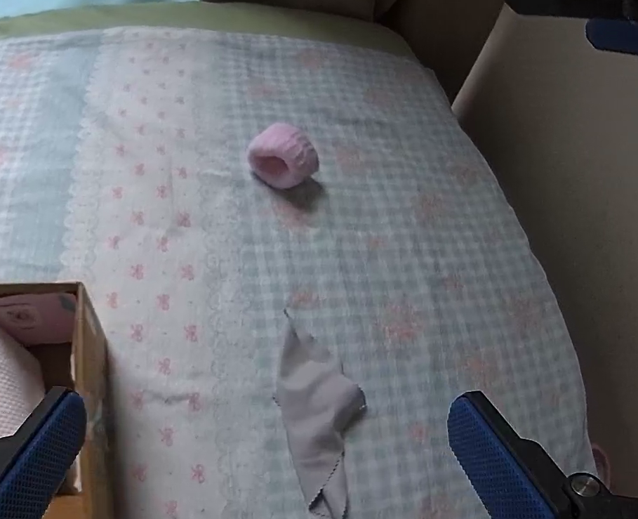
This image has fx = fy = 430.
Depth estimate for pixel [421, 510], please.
Estimated at 37.9 cm.
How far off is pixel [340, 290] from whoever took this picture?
51.0 cm, roughly.
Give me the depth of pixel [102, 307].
Pixel [102, 307] sits about 43.4 cm away.
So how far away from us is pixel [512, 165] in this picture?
Depth: 76.6 cm.
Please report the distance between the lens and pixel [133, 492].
33.4 cm.
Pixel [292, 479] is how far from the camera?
The depth is 38.1 cm.
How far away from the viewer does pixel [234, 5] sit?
Somewhere near 72.4 cm.
